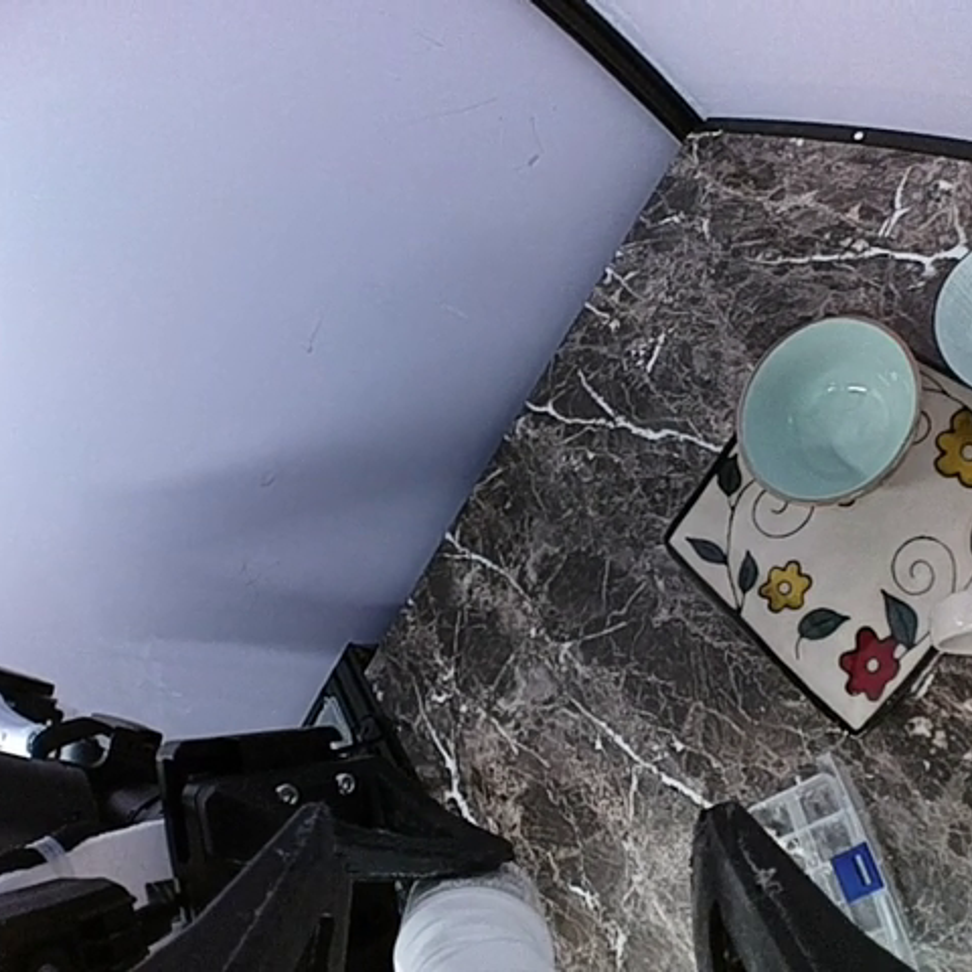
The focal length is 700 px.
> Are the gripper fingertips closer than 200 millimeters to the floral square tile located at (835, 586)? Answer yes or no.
no
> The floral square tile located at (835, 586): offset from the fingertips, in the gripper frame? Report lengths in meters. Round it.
0.19 meters to the right, then 0.14 meters down, then 0.27 meters forward
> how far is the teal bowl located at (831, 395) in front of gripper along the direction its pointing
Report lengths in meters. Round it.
approx. 0.33 meters
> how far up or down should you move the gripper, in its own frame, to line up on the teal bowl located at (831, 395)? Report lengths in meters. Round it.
0.04 meters down
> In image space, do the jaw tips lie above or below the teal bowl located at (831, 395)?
below
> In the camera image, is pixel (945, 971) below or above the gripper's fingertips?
below
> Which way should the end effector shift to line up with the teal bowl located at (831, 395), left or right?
right
